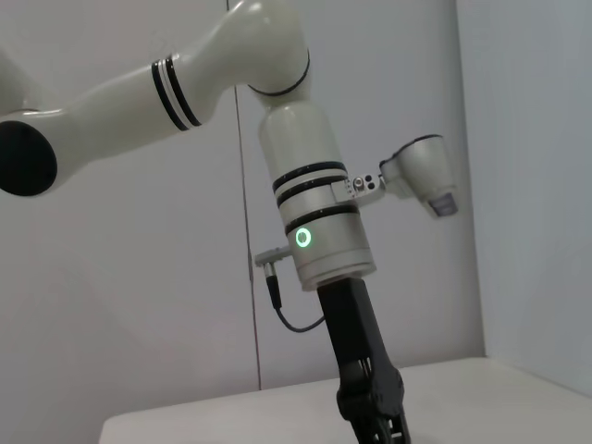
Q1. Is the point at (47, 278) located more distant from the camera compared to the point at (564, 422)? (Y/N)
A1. Y

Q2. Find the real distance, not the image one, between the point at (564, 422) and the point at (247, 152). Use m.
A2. About 0.527 m

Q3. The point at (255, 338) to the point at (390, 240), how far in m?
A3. About 0.255 m

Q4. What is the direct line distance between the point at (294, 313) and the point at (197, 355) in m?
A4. About 0.155 m

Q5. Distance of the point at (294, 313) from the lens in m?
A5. About 0.845 m

